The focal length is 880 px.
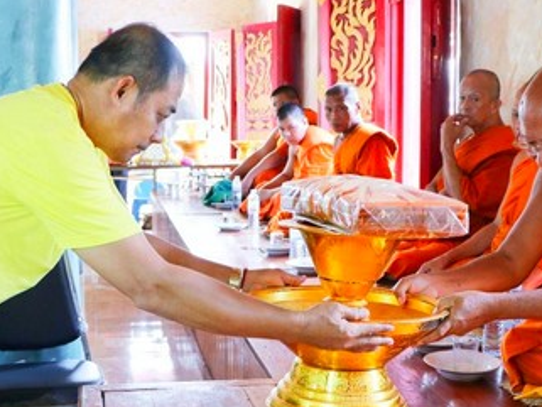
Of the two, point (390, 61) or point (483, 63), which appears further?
point (390, 61)

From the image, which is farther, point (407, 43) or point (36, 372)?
point (407, 43)

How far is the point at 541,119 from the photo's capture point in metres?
2.07

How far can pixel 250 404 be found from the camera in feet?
5.63

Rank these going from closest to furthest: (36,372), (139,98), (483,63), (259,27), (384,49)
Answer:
(139,98) < (36,372) < (483,63) < (384,49) < (259,27)

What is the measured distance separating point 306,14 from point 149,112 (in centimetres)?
743

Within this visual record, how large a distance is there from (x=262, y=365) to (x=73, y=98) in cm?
121

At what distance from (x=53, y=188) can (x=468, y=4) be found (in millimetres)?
4021

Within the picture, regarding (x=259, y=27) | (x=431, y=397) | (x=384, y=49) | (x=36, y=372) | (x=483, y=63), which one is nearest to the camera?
(x=431, y=397)

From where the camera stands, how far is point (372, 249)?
1.59 metres

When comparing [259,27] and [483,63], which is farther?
[259,27]

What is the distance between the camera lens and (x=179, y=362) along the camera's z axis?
4.71 metres

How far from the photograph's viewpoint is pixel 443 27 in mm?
5114

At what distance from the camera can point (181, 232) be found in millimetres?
5004

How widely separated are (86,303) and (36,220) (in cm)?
465

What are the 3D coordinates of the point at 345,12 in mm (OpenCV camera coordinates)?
(526, -1363, 6337)

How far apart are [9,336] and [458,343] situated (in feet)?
4.97

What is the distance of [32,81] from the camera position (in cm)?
315

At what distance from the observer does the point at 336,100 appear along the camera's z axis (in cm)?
566

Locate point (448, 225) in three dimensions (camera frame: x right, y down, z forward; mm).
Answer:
(307, 38, 1572)

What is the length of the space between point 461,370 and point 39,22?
1931mm

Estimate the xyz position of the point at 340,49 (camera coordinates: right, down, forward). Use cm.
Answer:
(50, -112, 648)

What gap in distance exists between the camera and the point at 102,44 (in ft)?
5.13
